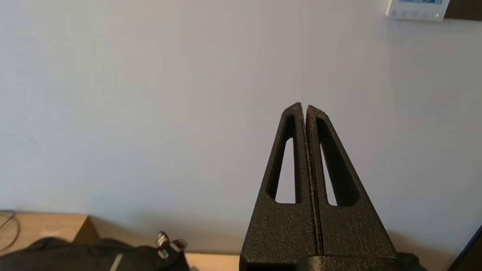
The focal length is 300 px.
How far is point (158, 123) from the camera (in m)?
0.58
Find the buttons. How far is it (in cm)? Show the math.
Pixel: (415, 13)
Opposite edges: (389, 12), (443, 16)
Size in the image = √((443 − 389)² + (16 − 12)²) = 54 px
True size ≈ 8.2 cm
Distance = focal length × true size / size in the image = 300 × 8.2 / 54 = 45.6 cm
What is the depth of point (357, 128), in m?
0.59
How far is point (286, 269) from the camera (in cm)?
6.8
